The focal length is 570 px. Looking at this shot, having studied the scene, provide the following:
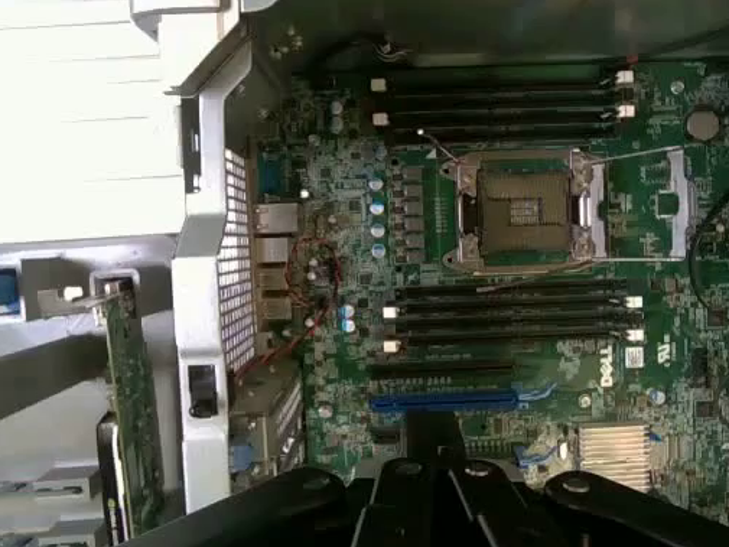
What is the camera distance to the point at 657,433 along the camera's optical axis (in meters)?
0.361

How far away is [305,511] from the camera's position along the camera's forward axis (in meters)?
0.095

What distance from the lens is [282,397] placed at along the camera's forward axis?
29.5cm

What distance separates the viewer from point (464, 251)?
1.163 ft

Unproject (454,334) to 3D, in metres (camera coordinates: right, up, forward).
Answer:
(0.057, -0.038, 0.359)

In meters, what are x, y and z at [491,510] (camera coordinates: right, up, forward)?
(0.021, -0.039, 0.093)

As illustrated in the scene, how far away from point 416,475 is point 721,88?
36.0 centimetres

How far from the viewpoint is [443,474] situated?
114 mm

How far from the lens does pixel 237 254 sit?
287 millimetres

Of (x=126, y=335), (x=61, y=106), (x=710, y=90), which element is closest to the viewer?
(x=126, y=335)

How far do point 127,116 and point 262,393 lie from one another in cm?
21.2

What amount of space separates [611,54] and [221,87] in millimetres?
247

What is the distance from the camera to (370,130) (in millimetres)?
356

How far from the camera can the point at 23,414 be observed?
378 millimetres

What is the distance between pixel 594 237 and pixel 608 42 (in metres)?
0.114

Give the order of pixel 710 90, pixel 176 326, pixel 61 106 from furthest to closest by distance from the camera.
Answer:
pixel 61 106, pixel 710 90, pixel 176 326

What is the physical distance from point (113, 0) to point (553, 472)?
41.9 centimetres

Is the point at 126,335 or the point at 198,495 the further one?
the point at 126,335

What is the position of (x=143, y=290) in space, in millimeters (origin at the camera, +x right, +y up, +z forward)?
(-145, -11, 378)

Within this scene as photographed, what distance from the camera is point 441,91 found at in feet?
1.157

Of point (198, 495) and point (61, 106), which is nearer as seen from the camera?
point (198, 495)

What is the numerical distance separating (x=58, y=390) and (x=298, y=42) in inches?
9.70

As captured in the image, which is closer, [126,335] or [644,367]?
[126,335]
